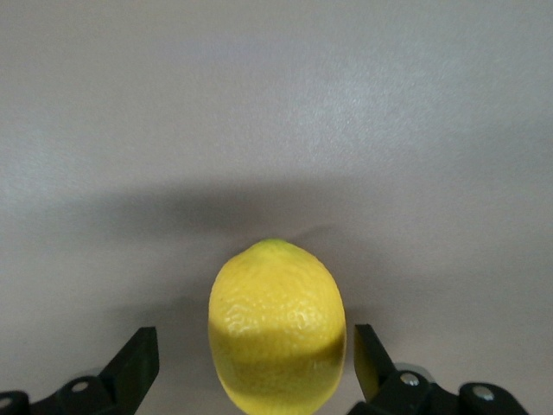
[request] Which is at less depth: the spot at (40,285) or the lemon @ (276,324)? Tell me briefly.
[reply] The lemon @ (276,324) is closer.
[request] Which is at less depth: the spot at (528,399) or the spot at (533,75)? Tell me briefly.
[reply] The spot at (533,75) is closer.
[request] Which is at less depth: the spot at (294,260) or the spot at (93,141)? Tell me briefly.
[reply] The spot at (294,260) is closer.
